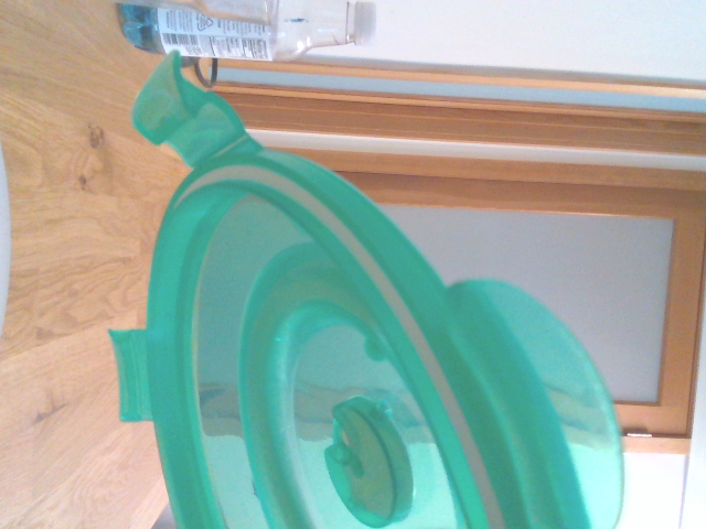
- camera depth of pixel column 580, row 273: 8.1 ft.
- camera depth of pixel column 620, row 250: 8.1 ft.
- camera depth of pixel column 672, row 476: 8.1 ft.
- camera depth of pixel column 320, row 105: 7.3 ft.
